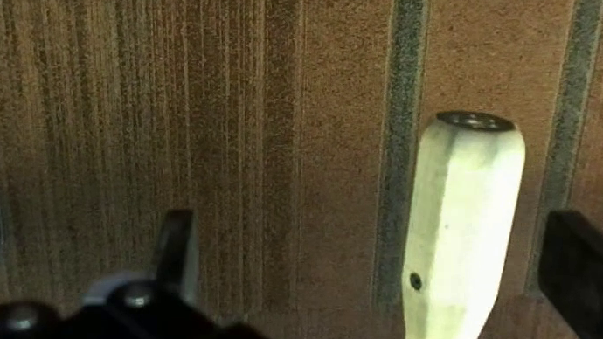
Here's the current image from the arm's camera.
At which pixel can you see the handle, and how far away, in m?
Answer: 463,239, 0.22 meters
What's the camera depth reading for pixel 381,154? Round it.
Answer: 1.10 meters
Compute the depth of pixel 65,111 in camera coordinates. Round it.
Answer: 0.95 meters
